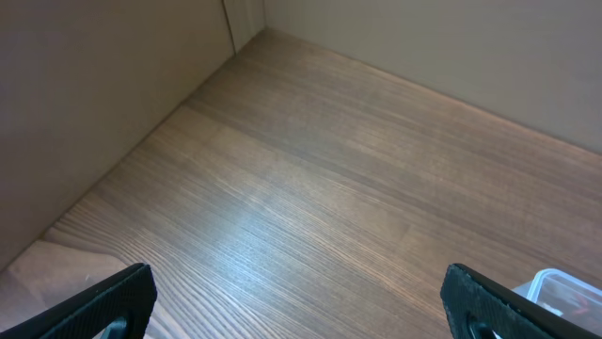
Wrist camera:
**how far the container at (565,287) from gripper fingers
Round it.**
roughly 38 centimetres

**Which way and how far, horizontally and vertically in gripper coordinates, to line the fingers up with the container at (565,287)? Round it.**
right 29 centimetres / down 19 centimetres

